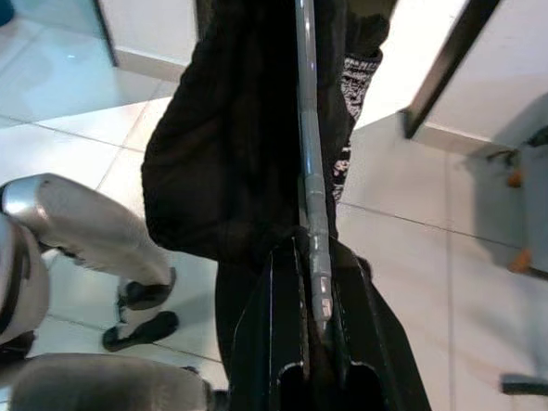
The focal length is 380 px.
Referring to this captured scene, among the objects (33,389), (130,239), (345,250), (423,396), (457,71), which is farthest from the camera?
(457,71)

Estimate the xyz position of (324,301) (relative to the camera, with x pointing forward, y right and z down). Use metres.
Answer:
(0.076, 0.010, 0.019)

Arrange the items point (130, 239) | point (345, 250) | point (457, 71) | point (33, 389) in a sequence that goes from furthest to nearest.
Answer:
point (457, 71)
point (130, 239)
point (33, 389)
point (345, 250)

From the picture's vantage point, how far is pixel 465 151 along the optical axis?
1.173m

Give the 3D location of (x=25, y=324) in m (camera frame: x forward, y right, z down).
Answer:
(0.354, -0.232, 0.111)

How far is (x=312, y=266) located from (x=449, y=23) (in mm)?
1209

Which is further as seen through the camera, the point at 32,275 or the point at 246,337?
the point at 32,275

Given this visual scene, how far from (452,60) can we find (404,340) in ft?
3.625

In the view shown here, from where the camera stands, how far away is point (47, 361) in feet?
1.177

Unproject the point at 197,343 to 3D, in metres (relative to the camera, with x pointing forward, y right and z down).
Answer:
(0.902, -0.181, 0.327)

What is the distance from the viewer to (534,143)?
935 millimetres

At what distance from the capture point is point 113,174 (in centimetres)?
102.1

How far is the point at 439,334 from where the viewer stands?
945 millimetres

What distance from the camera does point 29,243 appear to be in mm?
386

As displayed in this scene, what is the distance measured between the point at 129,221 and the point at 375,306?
0.519 meters

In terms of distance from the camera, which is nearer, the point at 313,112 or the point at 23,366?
the point at 313,112

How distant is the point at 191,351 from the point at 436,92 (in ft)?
3.117

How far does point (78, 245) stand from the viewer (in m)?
0.475

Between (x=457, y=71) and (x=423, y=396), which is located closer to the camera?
(x=423, y=396)

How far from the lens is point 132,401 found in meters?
0.407

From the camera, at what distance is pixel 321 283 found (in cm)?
7.8

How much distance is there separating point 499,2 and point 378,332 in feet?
3.545
